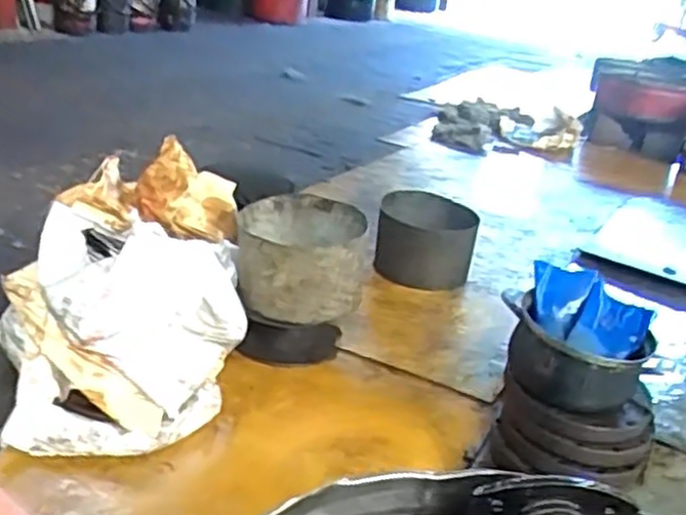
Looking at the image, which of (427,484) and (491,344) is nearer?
(427,484)

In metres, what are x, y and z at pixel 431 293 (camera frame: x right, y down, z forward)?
(0.236, 0.098, 2.019)

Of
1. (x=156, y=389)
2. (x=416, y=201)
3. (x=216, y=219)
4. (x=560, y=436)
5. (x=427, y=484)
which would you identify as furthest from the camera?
(x=416, y=201)

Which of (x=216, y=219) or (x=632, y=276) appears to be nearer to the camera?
(x=216, y=219)

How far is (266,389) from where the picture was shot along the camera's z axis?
1581mm

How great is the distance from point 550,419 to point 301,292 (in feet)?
1.836

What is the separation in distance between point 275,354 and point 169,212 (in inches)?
15.71

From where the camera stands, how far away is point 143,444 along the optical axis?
1.355 m

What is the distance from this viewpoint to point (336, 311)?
161.8 cm

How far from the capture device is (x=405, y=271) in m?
2.094

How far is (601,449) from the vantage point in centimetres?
124.6

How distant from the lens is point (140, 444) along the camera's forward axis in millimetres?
1359

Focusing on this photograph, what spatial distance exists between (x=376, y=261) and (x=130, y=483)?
1.010 m

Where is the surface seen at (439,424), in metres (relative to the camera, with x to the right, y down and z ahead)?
(0.194, 0.335, 1.514)

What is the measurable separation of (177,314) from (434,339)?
719 millimetres

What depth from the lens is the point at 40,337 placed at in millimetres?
1410

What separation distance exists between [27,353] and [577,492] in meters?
1.073

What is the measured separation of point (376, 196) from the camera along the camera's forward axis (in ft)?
8.553

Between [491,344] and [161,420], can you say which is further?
[491,344]

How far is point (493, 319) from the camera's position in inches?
73.67

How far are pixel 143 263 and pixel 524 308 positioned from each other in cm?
73.5

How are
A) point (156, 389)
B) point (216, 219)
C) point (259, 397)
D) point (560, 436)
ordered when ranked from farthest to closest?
point (216, 219) → point (259, 397) → point (156, 389) → point (560, 436)

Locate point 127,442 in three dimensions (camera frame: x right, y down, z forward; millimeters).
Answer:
(-384, 330, 1351)
